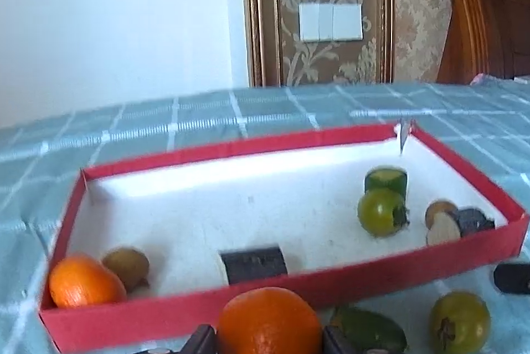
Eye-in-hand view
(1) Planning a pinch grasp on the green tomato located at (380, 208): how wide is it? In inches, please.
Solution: 1.3
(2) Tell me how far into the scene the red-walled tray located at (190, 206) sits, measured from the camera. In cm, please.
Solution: 32.8
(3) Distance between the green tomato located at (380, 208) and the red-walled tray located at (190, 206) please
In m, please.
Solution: 0.150
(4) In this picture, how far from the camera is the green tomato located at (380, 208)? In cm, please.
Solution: 27.2
